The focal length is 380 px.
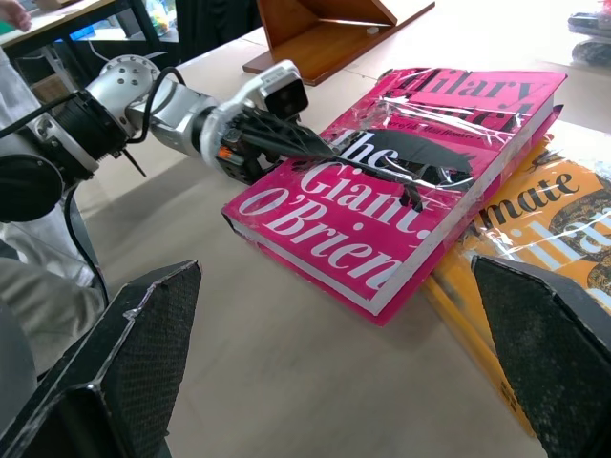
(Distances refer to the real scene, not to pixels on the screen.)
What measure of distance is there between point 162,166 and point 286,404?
306 millimetres

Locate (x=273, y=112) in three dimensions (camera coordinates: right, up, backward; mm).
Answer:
(-24, 104, -334)

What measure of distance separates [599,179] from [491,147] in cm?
6.4

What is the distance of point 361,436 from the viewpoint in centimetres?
16.8

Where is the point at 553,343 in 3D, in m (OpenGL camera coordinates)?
(0.046, -0.021, -0.068)

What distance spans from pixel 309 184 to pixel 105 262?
0.642 ft

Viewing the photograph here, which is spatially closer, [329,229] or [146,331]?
[146,331]

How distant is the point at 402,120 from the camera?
11.17 inches

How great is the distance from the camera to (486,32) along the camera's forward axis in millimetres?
462

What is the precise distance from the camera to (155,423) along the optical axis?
7.0cm

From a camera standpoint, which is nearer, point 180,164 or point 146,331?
point 146,331

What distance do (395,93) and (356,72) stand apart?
16.5 centimetres

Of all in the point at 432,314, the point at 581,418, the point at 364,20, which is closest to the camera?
the point at 581,418

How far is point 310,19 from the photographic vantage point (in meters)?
0.601

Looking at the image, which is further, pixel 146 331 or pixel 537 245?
pixel 537 245

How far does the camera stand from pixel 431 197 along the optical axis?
217mm

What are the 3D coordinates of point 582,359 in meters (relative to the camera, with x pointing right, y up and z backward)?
(0.046, -0.021, -0.061)

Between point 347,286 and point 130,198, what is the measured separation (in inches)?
11.05

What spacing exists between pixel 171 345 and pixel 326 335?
0.136m

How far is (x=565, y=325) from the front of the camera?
65 mm

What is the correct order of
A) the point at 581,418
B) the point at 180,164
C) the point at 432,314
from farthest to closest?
1. the point at 180,164
2. the point at 432,314
3. the point at 581,418

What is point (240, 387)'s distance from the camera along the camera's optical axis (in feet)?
0.666

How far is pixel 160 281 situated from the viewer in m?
0.075
